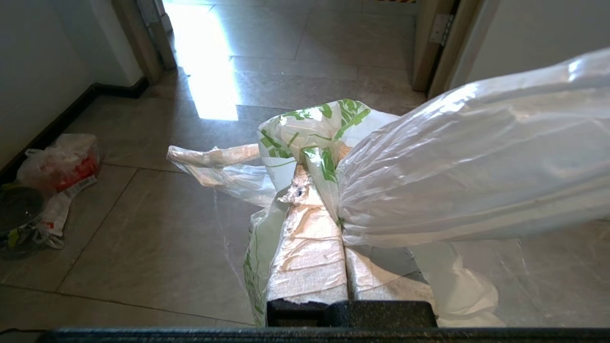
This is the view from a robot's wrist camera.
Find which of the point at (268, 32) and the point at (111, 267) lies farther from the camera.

point at (268, 32)

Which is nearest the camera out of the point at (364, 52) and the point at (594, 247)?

point at (594, 247)

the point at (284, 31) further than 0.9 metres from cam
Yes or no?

yes

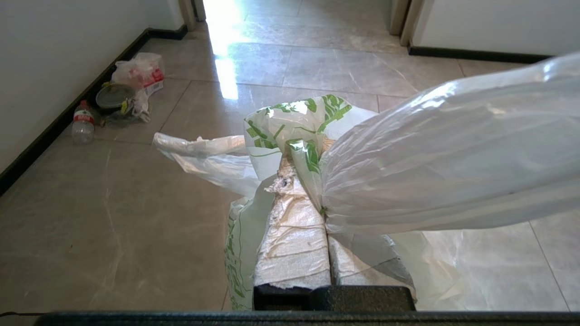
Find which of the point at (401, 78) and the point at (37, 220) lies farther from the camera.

point at (401, 78)

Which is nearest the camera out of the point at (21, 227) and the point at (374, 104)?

point at (21, 227)

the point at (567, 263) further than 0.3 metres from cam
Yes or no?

yes

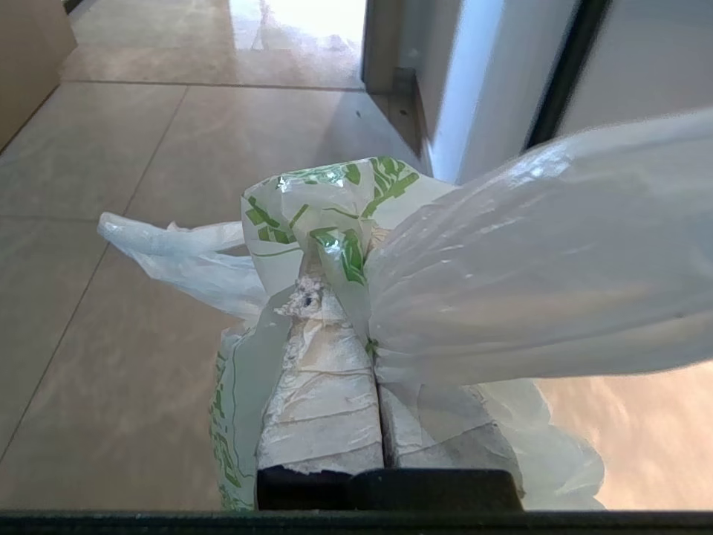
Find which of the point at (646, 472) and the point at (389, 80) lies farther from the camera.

point at (389, 80)

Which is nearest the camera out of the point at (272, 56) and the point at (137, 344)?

point at (137, 344)

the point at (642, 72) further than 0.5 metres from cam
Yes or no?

yes

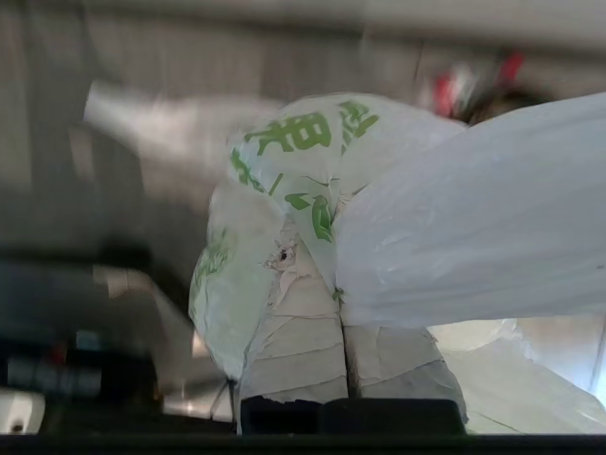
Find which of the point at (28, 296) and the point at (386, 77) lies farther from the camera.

point at (386, 77)

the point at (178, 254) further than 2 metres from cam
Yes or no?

no

